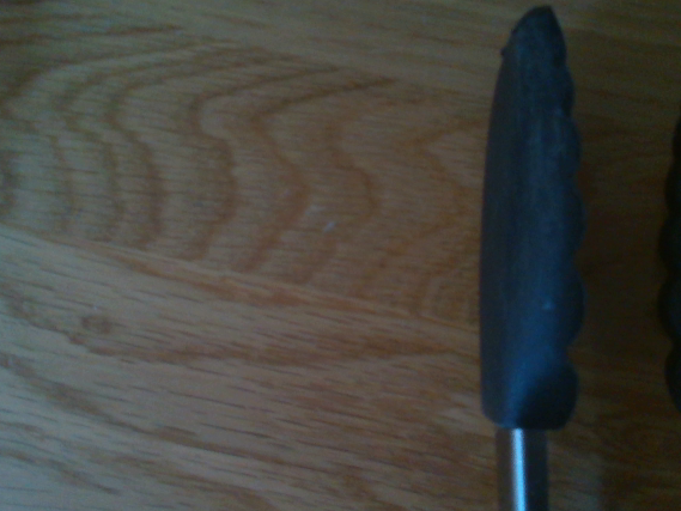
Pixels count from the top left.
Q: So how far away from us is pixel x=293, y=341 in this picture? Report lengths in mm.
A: 154
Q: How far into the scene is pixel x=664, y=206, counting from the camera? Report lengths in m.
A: 0.161
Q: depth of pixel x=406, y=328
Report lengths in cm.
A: 15.6
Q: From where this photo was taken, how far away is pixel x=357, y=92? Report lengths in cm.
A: 15.9
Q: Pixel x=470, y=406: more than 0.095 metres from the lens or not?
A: Yes
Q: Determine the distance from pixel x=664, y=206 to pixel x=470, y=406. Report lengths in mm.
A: 61
